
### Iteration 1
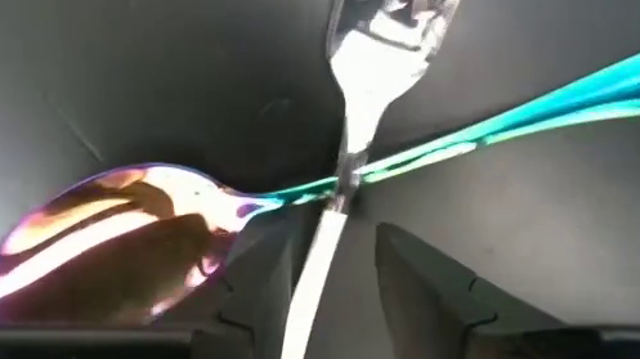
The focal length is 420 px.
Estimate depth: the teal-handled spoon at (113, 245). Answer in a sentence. Its depth is about 4 inches.
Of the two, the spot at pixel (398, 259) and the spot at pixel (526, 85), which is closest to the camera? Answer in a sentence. Pretty sure it's the spot at pixel (398, 259).

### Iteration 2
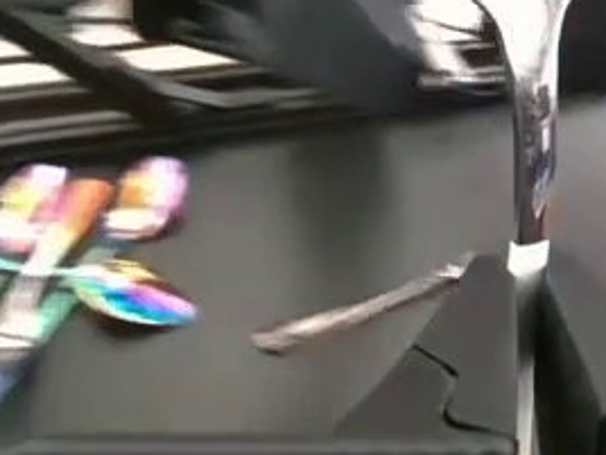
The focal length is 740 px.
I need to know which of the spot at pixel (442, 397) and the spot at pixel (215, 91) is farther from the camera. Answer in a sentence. The spot at pixel (215, 91) is deeper.
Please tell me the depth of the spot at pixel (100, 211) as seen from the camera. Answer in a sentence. Its depth is about 18 inches.

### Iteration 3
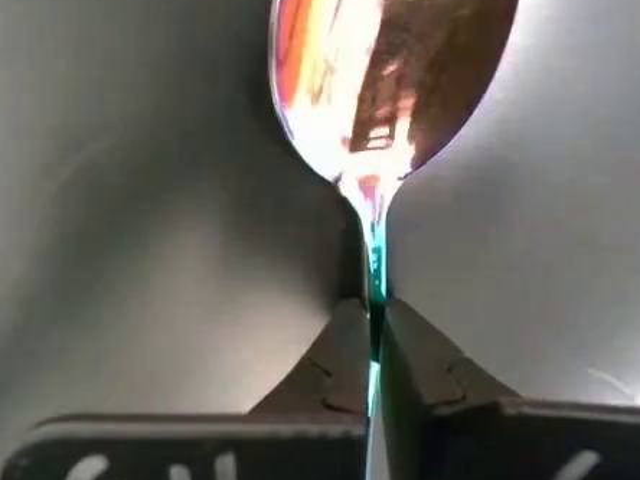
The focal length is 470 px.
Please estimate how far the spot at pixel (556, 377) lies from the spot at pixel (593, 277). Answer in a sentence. That's roughly 1 inch.
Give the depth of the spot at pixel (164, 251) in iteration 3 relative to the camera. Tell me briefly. Depth: 4 inches.
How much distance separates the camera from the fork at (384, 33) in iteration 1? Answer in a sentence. I'd say 4 inches.
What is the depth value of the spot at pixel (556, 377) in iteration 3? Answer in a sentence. Its depth is about 5 inches.
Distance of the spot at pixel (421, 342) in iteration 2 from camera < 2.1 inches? No.
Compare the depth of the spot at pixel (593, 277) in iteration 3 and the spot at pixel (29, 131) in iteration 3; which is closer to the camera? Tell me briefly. The spot at pixel (29, 131) in iteration 3, I think.
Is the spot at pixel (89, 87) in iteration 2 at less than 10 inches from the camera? No.
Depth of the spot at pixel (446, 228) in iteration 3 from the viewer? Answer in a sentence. It's about 4 inches away.
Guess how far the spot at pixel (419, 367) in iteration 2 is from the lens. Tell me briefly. 3 inches from the camera.
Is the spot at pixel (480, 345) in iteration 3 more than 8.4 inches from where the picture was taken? No.
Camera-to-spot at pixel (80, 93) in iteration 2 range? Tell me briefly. Depth: 21 inches.
